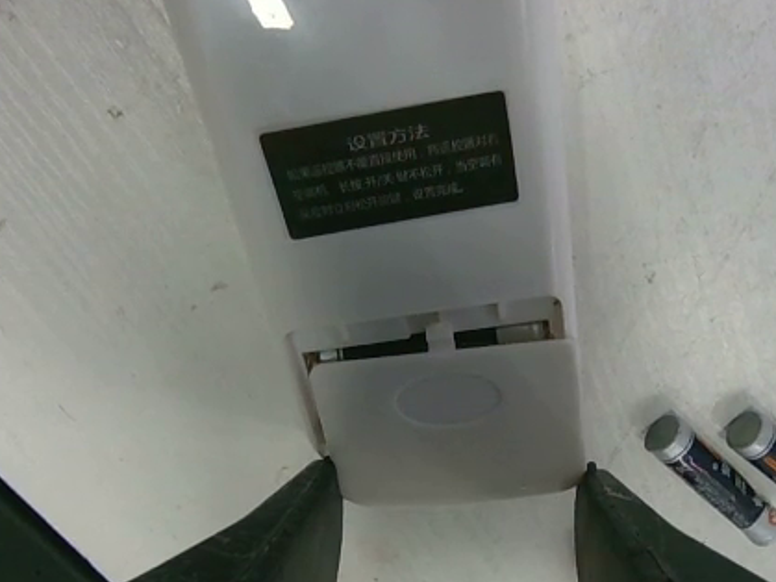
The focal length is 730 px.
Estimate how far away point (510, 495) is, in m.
0.143
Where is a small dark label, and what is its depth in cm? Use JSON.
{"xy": [432, 158], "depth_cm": 10.7}
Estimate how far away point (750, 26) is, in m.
0.118
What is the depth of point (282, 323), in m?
0.124
